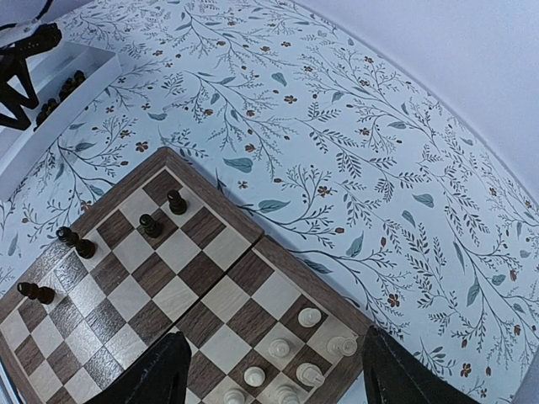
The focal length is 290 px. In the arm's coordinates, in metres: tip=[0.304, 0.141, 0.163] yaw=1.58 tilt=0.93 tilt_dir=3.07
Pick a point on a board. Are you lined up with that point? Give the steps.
Board: at (212, 279)
Spot straight below the gripper: (257, 342)
Offset right in the image ~ -0.038 m
Offset up in the image ~ 0.051 m
Image right, in the arm's axes = (cos(yaw), sin(yaw)) = (cos(1.58), sin(1.58)) = (-0.009, 1.000)
Image up, in the arm's axes = (-sin(yaw), cos(yaw)) = (-1.000, -0.009)
Move = offset right * image right + offset up * image up = -0.038 * (-0.009, 1.000) + 0.051 * (-1.000, -0.009) = (-0.051, -0.038) m
New position = tip + move = (0.304, 0.141) + (-0.051, -0.038) = (0.253, 0.103) m
Length of the move = sqrt((-0.051)**2 + (-0.038)**2) = 0.064 m
Lined up (within 0.02 m)? 0.064 >= 0.02, so no
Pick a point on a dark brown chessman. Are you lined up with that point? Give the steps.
Dark brown chessman: at (177, 202)
Spot straight below the gripper: (257, 342)
Offset right in the image ~ -0.071 m
Offset up in the image ~ 0.115 m
Image right, in the arm's axes = (cos(yaw), sin(yaw)) = (cos(1.58), sin(1.58)) = (-0.009, 1.000)
Image up, in the arm's axes = (-sin(yaw), cos(yaw)) = (-1.000, -0.009)
Move = offset right * image right + offset up * image up = -0.071 * (-0.009, 1.000) + 0.115 * (-1.000, -0.009) = (-0.114, -0.072) m
New position = tip + move = (0.304, 0.141) + (-0.114, -0.072) = (0.190, 0.069) m
Length of the move = sqrt((-0.114)**2 + (-0.072)**2) = 0.135 m
Lined up (within 0.02 m)? 0.135 >= 0.02, so no
